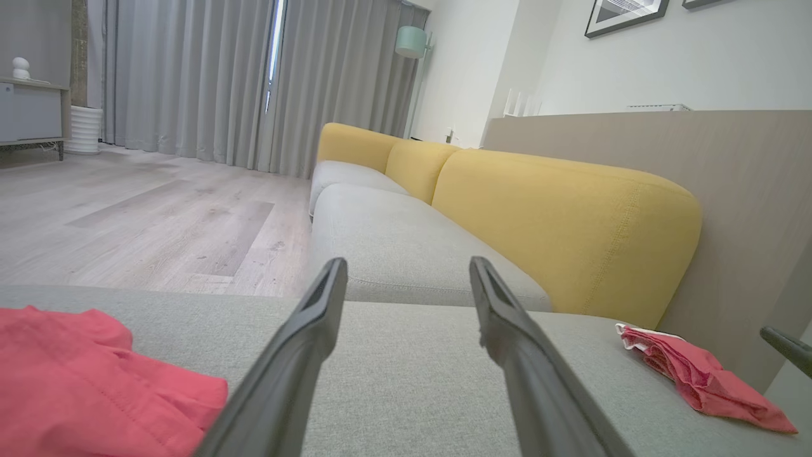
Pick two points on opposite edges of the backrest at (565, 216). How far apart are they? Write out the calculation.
Actual size ≈ 40.9 cm
Edge pixels: (551, 302), (575, 162)
Size in the image = √((575 - 551)² + (302 - 162)²) = 142 px
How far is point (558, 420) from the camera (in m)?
0.061
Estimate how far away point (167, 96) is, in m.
2.849
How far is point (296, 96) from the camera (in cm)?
315.5
